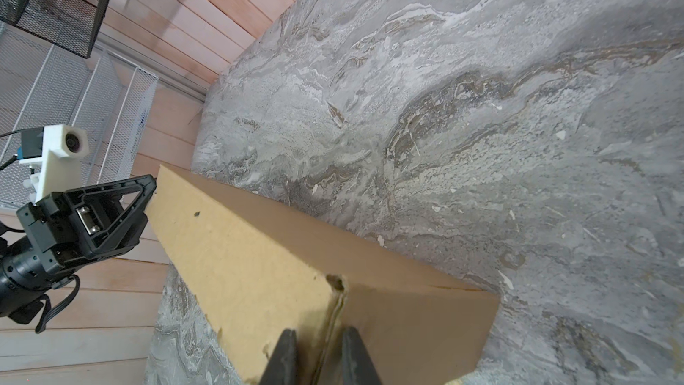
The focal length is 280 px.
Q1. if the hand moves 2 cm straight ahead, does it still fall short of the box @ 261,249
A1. yes

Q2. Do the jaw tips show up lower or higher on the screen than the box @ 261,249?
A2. lower

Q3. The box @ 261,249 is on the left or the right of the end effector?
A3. left

